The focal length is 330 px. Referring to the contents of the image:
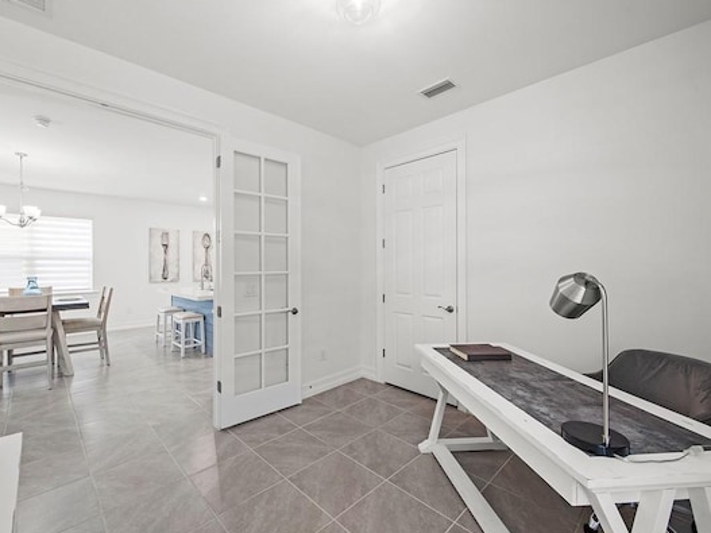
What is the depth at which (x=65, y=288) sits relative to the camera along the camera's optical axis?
18.2ft

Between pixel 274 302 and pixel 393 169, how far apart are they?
1.83 m

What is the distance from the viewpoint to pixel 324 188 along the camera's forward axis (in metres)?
3.34

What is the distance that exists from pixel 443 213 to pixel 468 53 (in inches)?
50.0

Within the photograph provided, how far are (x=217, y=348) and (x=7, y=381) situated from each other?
9.56ft

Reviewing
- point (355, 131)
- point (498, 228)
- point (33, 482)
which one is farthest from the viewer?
point (355, 131)

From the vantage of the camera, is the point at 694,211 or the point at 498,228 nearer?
the point at 694,211

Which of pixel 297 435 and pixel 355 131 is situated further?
pixel 355 131

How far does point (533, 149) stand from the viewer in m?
2.56

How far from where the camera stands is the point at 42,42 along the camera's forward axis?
5.67ft

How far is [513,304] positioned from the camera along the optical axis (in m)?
2.66

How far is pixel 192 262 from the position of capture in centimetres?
723

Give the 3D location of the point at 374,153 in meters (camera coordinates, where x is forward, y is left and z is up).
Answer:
(3.63, -0.18, 1.24)

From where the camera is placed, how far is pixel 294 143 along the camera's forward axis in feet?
10.0

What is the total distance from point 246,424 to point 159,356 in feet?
8.45

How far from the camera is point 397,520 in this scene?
1.66 meters

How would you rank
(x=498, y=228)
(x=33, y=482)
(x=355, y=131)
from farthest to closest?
(x=355, y=131), (x=498, y=228), (x=33, y=482)

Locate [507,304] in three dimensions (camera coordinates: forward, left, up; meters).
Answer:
(2.69, -1.19, -0.30)

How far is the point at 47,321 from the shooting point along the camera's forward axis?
325 cm

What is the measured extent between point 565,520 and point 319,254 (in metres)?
2.53

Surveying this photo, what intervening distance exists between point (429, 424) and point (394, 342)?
937mm

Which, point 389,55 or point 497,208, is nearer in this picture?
point 389,55

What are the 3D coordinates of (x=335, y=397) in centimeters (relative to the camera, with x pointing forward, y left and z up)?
(315, 22, -126)
